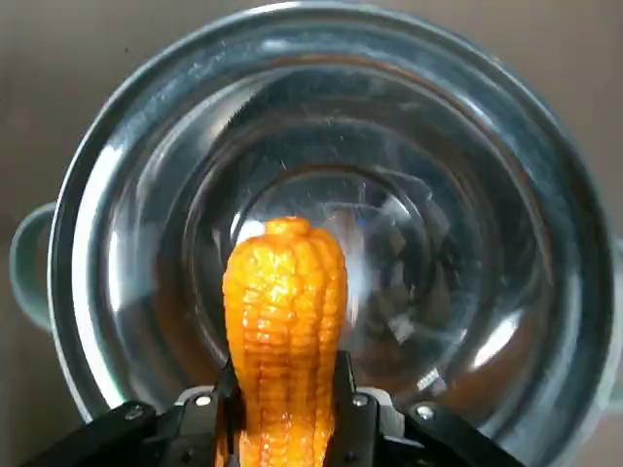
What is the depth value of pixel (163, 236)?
about 213 mm
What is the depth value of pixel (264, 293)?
about 102 mm
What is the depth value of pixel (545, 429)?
about 174 mm
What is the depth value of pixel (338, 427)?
about 94 mm
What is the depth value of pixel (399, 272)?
about 238 mm
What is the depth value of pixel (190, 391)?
about 117 mm
